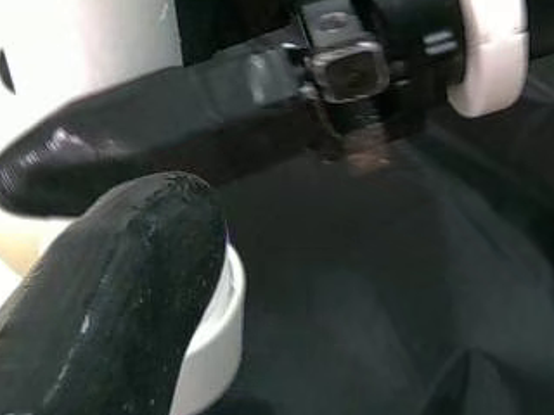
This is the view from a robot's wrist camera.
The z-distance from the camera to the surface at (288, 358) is 22.1 cm.
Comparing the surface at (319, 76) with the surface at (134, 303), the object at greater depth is the surface at (319, 76).
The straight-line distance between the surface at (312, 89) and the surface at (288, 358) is 11.6 cm.
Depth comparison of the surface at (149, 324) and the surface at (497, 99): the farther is the surface at (497, 99).
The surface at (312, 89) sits 12.7 cm from the camera.
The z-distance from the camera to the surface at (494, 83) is 13.4 cm.
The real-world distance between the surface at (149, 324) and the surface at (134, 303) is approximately 0.5 cm.
